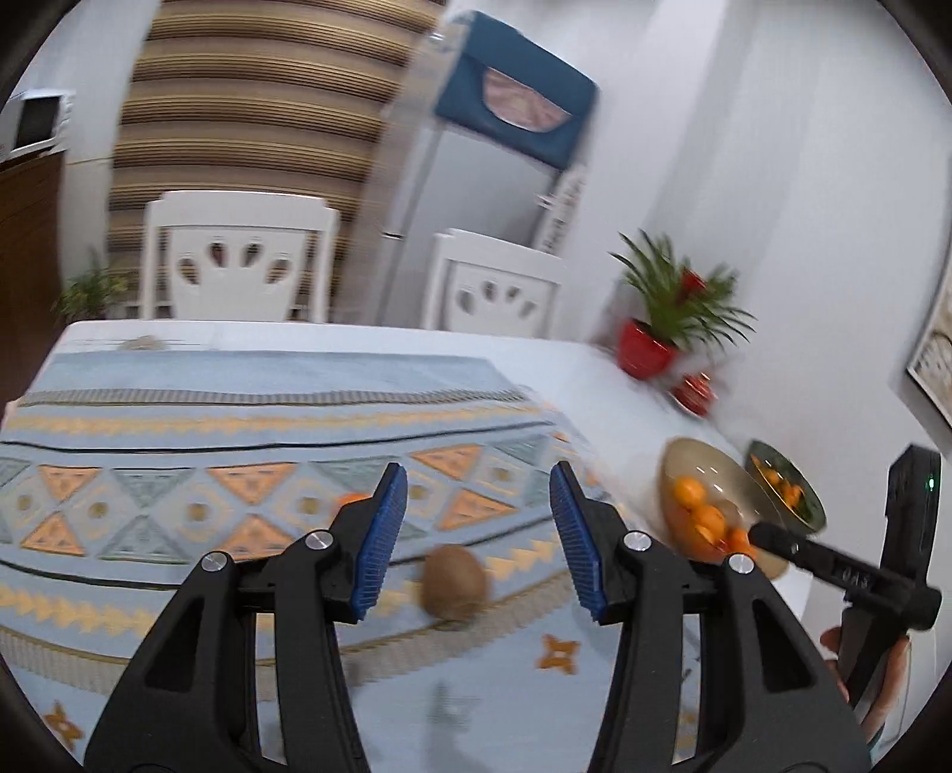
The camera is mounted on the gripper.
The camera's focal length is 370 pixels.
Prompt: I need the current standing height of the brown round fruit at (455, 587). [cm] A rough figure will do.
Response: It stands 5 cm high.

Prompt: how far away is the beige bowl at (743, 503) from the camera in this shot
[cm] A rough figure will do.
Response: It's 46 cm away.

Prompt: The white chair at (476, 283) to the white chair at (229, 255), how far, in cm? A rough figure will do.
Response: approx 50 cm

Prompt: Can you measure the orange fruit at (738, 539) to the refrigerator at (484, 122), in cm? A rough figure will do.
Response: approx 120 cm

